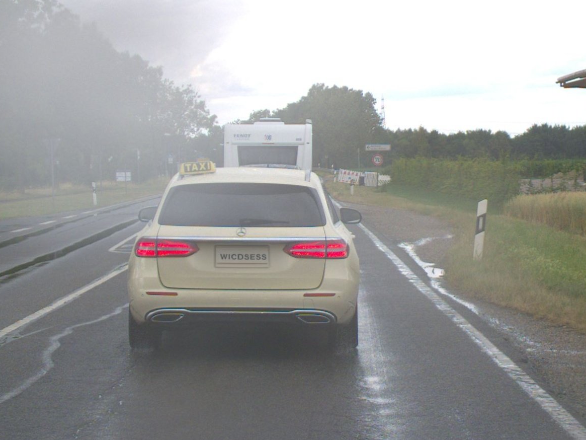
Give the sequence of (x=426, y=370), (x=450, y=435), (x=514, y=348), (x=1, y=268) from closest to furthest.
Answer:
(x=450, y=435), (x=426, y=370), (x=514, y=348), (x=1, y=268)

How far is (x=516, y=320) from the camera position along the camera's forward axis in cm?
1675

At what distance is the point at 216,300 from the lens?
498 inches

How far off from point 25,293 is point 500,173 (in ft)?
155

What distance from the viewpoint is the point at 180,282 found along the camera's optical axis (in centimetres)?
1275

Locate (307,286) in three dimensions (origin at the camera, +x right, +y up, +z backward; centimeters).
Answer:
(11, -49, -1275)

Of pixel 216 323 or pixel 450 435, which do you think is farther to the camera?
pixel 216 323

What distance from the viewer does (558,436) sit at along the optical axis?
9739mm

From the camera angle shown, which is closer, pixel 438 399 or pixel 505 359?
pixel 438 399

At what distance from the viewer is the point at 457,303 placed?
18.5 m

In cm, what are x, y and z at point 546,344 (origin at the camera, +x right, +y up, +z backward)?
(217, -106, -1479)

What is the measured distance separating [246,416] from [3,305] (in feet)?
28.7

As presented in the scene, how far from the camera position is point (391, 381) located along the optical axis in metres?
12.3

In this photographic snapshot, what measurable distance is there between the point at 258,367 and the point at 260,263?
764mm

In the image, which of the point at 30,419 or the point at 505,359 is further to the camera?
the point at 505,359

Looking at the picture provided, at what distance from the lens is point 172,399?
1093cm

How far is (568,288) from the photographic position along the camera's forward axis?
18701mm

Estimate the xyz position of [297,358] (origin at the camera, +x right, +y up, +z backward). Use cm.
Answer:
(3, -102, -1283)

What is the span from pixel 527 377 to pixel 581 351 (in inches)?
98.4

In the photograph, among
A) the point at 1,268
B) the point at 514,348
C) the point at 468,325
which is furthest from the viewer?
the point at 1,268

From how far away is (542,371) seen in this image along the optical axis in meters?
12.7

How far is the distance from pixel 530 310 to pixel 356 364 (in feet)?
16.4

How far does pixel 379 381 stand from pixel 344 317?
23.6 inches
